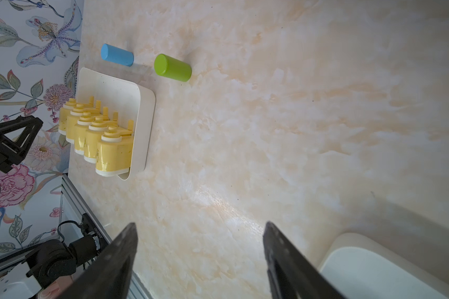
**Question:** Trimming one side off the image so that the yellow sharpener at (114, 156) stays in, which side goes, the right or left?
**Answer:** right

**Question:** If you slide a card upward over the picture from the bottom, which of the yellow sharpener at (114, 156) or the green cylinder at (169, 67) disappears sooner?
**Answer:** the yellow sharpener

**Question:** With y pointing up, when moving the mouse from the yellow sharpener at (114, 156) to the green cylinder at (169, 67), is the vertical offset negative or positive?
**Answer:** positive

